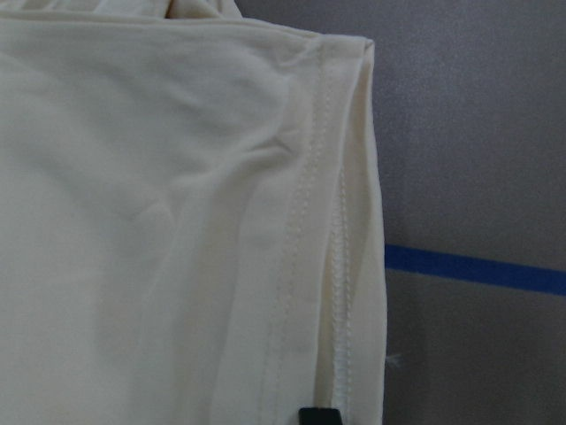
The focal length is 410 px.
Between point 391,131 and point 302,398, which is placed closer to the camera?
point 302,398

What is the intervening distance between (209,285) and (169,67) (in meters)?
0.089

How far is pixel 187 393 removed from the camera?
15.5 centimetres

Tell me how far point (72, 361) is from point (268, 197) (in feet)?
0.324

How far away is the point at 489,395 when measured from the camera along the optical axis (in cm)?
16.4

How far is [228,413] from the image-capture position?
0.504 feet

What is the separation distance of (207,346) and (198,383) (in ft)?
0.046

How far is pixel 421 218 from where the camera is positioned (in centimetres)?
17.3

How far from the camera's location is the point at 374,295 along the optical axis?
153 millimetres

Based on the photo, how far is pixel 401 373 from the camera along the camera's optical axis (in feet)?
0.540

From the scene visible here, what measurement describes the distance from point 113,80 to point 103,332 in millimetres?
101

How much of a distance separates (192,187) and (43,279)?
6.8 centimetres

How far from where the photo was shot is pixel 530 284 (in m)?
0.169

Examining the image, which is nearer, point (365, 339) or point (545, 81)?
point (365, 339)

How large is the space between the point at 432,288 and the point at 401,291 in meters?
0.013

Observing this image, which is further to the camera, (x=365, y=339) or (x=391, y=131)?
(x=391, y=131)

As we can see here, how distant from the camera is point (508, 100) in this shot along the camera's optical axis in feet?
0.587

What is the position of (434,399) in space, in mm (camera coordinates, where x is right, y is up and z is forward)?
(60, -76, 164)

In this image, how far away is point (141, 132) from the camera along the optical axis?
16.8 cm

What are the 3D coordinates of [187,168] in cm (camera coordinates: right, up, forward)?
(-3.9, 1.7, 16.6)

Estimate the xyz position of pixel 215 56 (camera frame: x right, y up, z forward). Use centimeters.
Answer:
(-2.8, 6.2, 16.4)
